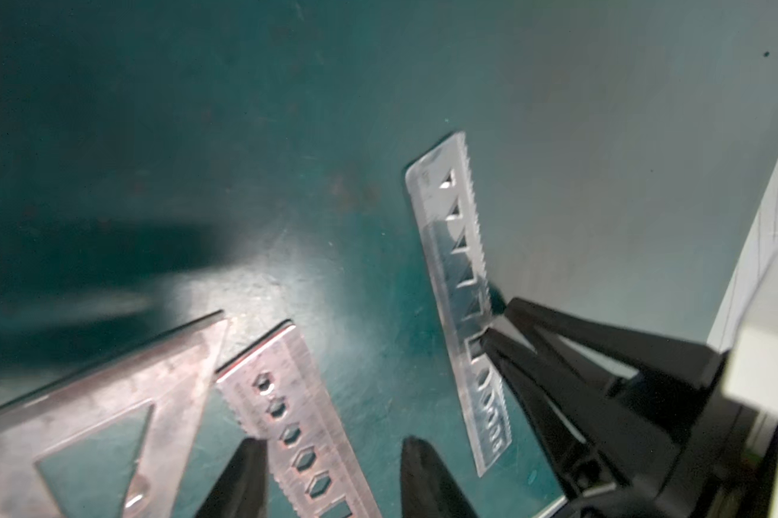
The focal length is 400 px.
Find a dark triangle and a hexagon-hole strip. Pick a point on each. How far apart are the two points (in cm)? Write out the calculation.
Dark triangle: pixel (69, 422), depth ≈ 10.3 cm
Hexagon-hole strip: pixel (297, 416), depth ≈ 14.7 cm
Offset across the image ≈ 5.7 cm
Depth offset = 14.7 - 10.3 = 4.4 cm
Straight-line distance = √(offset across the image² + depth offset²) = √(5.7² + 4.4²) = 7.2 cm
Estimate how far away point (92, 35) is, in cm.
8.4
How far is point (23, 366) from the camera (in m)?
0.09
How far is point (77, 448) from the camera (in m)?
0.11
